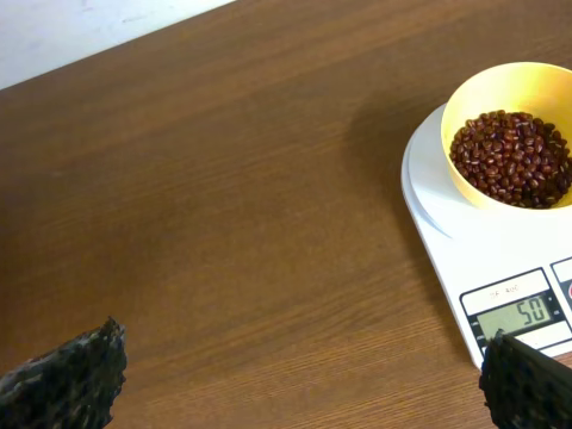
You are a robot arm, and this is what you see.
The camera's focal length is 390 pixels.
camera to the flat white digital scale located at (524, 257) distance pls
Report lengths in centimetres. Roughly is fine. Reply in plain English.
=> Relative to the camera, the flat white digital scale located at (524, 257) sits at a depth of 29 centimetres.
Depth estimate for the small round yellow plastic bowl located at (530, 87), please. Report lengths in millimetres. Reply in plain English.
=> The z-distance from the camera to the small round yellow plastic bowl located at (530, 87) is 286 millimetres.
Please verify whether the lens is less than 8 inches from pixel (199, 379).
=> no
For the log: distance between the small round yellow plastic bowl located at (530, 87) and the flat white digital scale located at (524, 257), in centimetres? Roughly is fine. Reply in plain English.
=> The straight-line distance between the small round yellow plastic bowl located at (530, 87) and the flat white digital scale located at (524, 257) is 13 centimetres.
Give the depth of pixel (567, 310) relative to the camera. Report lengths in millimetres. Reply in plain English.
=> Measured from the camera, pixel (567, 310) is 273 millimetres away.
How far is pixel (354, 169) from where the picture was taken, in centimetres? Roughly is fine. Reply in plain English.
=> Pixel (354, 169) lies at roughly 37 centimetres from the camera.
